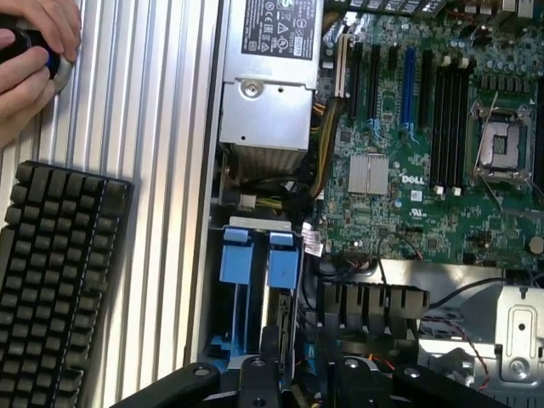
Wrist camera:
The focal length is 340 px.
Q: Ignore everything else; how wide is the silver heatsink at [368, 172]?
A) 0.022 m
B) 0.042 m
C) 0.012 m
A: B
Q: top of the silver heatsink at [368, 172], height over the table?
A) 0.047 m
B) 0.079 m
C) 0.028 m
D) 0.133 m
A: C
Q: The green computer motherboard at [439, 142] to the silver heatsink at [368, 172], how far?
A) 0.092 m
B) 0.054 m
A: A
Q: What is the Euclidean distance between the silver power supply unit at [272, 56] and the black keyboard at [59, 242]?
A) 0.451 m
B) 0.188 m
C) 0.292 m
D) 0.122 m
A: C
